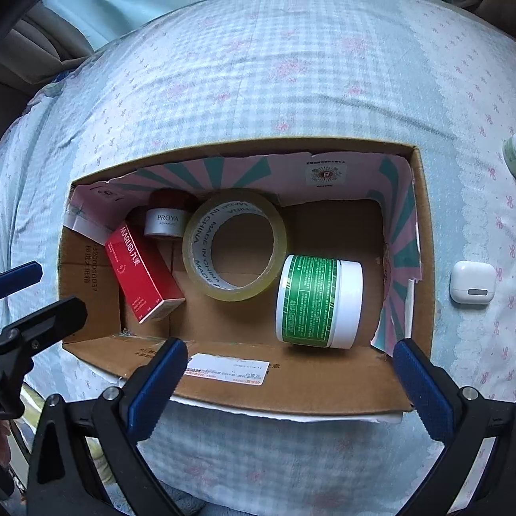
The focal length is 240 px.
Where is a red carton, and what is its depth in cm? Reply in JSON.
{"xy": [152, 293], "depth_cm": 19.8}
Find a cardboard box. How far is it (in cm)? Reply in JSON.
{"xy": [307, 380], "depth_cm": 15.3}
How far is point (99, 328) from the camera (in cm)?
20.2
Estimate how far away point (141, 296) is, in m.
0.200
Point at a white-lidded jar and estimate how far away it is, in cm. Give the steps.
Position in the image: (320, 296)
Edges: (314, 345), (324, 258)
Size in pixels = √((324 - 314)² + (345 - 258)²) = 88 px
Real size ≈ 6.1 cm
Distance from the camera = focal length · real size / size in pixels = 240 · 6.1 / 88 = 16.6 cm
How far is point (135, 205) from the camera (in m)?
0.232
